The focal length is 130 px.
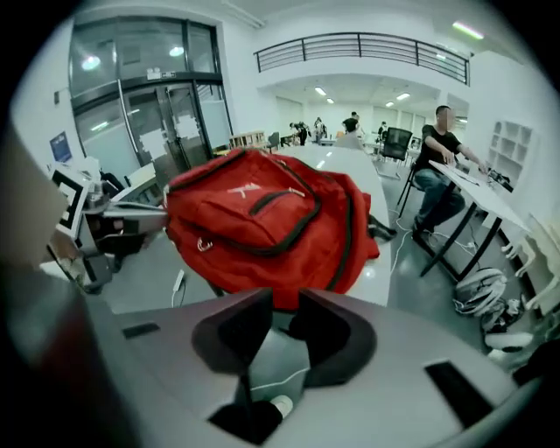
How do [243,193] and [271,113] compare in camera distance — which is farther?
[271,113]

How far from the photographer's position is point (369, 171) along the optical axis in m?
0.486

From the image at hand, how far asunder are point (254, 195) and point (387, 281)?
251 mm

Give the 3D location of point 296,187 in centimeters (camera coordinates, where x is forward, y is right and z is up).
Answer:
(28.9, 2.7, 7.9)

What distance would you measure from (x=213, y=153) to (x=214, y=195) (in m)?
3.790

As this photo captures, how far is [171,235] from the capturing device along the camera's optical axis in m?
0.239

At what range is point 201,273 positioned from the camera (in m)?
0.194

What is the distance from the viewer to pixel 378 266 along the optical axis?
17.7 centimetres

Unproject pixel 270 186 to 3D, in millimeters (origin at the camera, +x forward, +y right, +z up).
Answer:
(287, -30, 81)

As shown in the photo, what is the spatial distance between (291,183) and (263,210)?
0.408ft

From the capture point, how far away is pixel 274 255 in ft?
0.576

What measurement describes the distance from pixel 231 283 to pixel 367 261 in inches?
8.16

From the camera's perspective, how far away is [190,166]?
262.4cm

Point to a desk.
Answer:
[441,166]

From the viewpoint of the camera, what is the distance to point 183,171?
2.529m

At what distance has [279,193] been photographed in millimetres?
240

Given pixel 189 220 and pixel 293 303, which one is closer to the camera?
pixel 293 303

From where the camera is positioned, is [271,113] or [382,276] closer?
[382,276]
